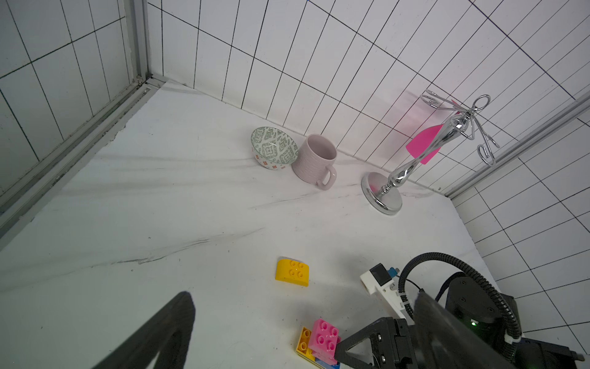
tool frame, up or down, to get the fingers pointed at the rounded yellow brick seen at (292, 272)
The gripper should go down.
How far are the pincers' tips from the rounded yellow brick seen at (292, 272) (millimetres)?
286 mm in a straight line.
